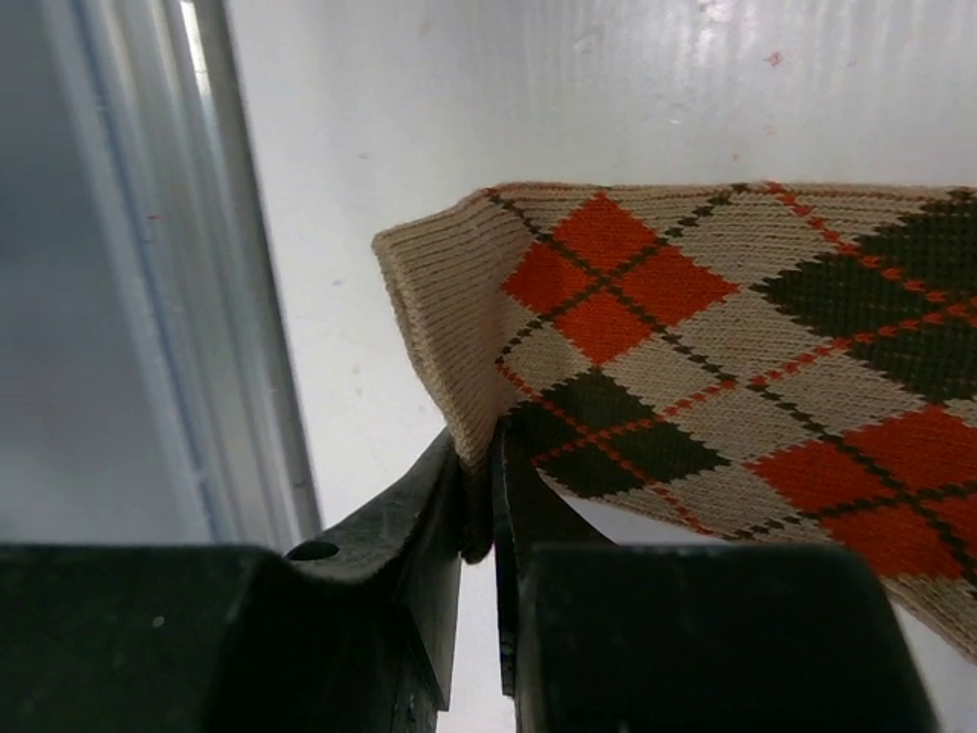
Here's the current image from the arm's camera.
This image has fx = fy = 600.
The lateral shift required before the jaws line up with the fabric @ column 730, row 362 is 52 millimetres right.
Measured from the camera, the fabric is 122 millimetres away.
